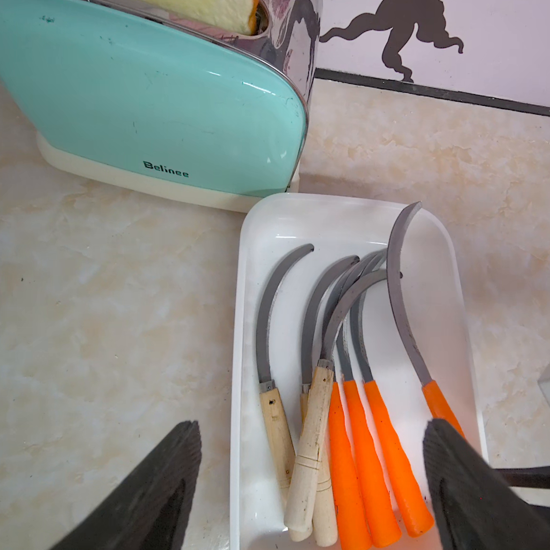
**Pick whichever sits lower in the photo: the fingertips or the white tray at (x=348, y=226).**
The fingertips

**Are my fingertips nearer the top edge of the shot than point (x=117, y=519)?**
Yes

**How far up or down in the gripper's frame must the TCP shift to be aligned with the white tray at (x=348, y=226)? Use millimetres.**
Down by 54 mm

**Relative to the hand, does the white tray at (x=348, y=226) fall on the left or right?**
Right

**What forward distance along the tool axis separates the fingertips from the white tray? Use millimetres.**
304 mm

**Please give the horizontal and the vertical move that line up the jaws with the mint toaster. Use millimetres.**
Left by 109 mm; up by 77 mm

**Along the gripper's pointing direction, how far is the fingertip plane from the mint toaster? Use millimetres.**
203 mm

